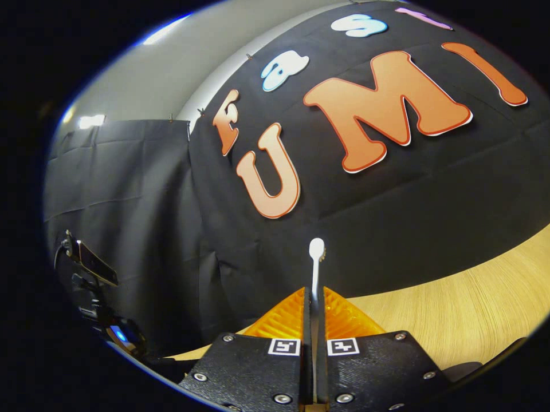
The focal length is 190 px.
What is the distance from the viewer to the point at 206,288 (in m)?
0.728

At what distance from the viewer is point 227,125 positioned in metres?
0.764

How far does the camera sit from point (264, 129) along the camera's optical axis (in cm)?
58.3

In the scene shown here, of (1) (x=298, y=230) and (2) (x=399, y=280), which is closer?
(2) (x=399, y=280)

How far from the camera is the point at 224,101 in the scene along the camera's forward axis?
781mm

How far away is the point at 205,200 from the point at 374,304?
0.832 m

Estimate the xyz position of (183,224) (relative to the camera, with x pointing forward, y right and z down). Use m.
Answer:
(0.808, -0.443, 0.092)

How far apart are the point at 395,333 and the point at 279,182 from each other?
54.4 centimetres

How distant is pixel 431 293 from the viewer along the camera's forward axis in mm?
266

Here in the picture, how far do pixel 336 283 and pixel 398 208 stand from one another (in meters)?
0.325

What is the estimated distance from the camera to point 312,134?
451mm

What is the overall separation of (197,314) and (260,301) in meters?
0.324

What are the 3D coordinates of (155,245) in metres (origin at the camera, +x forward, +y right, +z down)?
(0.694, -0.556, 0.192)

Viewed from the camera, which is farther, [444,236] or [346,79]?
[346,79]

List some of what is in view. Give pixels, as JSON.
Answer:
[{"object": "toothbrush", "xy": [316, 263]}, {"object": "desktop", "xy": [476, 309]}]

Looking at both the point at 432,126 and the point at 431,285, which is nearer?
the point at 432,126

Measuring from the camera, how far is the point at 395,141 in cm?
30.7

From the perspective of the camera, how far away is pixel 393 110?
0.935ft
